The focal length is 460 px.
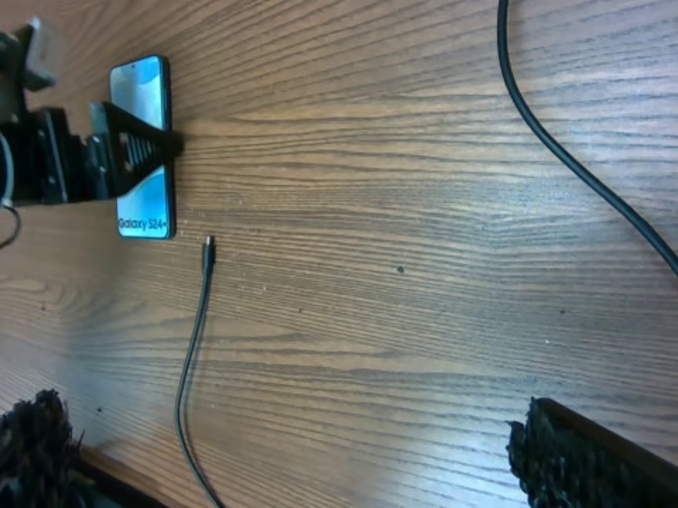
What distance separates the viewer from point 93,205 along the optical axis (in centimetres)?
45.2

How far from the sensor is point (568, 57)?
0.239 metres

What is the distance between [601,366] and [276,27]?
0.961ft

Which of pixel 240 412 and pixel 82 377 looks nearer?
pixel 240 412

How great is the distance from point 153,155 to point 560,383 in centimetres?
31.8

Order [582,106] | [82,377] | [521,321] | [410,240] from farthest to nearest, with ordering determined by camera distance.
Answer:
1. [82,377]
2. [410,240]
3. [521,321]
4. [582,106]

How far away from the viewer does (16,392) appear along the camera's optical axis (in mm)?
582

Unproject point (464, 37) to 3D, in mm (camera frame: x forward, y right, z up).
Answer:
(262, 70, 122)

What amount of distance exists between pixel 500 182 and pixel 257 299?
0.641 ft

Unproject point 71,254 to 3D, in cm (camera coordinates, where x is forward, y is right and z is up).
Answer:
(48.2, -29.5, -0.1)

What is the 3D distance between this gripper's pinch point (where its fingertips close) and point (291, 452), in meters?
0.287

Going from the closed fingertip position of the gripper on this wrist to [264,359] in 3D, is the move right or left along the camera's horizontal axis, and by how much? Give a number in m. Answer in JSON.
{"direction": "left", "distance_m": 0.051}

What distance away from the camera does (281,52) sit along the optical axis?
322 mm

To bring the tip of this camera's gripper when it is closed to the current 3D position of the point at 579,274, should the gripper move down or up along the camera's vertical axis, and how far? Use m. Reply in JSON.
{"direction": "up", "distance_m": 0.024}

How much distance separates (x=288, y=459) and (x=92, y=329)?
10.57 inches

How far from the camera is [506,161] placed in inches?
10.18

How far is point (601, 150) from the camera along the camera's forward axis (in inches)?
9.32

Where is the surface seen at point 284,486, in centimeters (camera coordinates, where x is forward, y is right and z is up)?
(36.1, -4.4, -18.4)

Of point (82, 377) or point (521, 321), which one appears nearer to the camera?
point (521, 321)

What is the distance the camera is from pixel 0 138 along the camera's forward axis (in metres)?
0.280

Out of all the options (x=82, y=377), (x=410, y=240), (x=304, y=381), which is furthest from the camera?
(x=82, y=377)

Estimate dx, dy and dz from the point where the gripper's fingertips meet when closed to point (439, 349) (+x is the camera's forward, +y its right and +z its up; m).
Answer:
(0.193, 0.069, -0.024)

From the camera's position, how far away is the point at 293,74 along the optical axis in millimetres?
319

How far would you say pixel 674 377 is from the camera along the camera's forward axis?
232 millimetres

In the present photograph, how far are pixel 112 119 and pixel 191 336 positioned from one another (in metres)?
0.193

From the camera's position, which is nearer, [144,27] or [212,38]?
[212,38]

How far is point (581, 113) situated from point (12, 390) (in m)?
0.715
